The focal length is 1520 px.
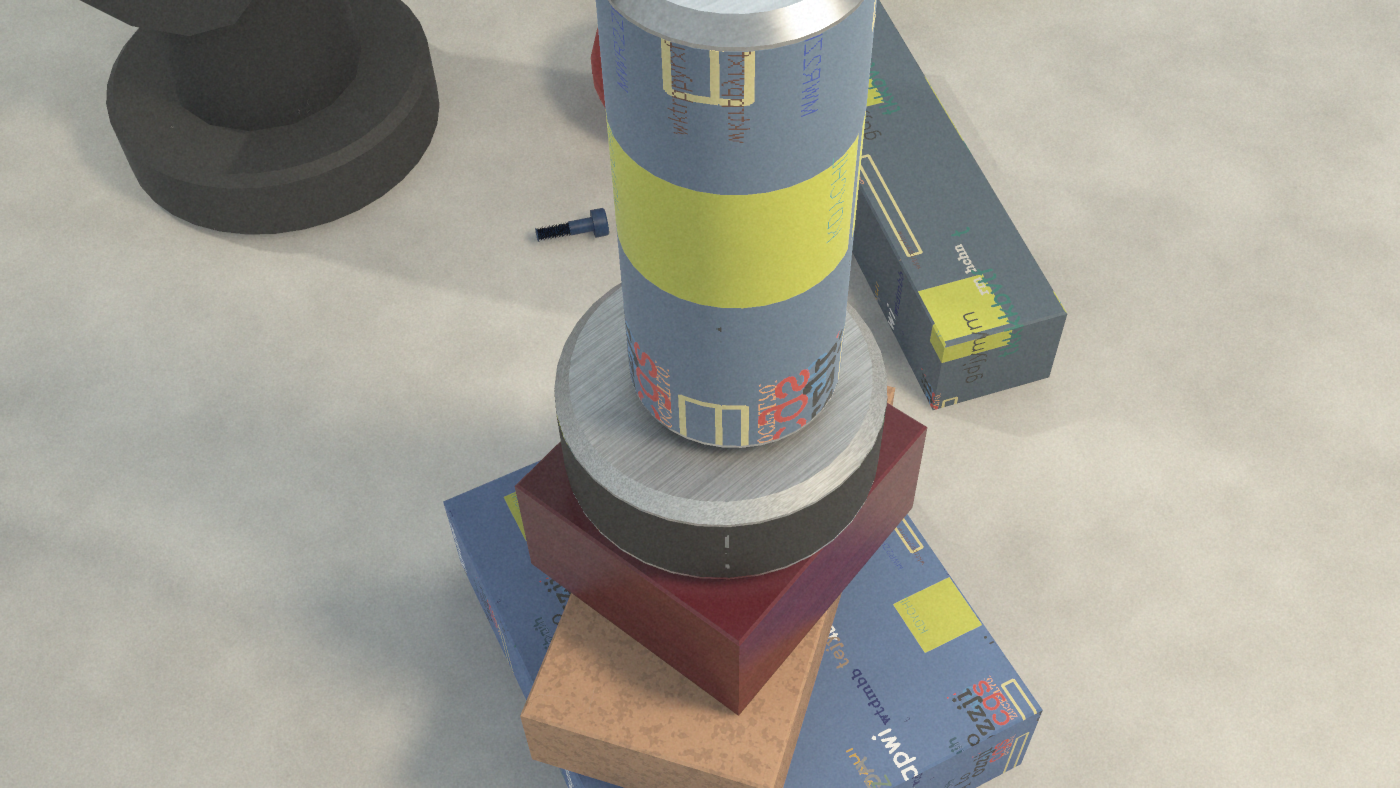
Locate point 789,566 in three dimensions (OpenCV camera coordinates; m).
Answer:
(0.023, 0.044, 0.392)

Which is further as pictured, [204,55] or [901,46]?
[901,46]

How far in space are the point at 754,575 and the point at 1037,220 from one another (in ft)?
0.949

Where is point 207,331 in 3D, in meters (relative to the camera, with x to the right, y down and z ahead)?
(-0.192, -0.024, 0.593)

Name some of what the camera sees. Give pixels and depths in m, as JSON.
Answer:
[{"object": "bolt", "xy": [578, 226], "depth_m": 0.611}]

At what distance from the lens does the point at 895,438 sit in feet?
1.360

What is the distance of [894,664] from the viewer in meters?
0.459

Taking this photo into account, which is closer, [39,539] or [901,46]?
[39,539]

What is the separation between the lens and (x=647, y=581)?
39.1 centimetres

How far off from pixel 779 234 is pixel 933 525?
253 mm

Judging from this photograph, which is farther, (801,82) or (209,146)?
(209,146)

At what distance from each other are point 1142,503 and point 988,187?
0.432 ft

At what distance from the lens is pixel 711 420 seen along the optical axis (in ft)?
1.176

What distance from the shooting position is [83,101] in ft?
2.196

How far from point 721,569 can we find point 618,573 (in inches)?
1.33

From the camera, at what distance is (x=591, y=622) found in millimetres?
433

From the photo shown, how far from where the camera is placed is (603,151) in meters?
0.646

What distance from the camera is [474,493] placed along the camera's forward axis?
1.630ft
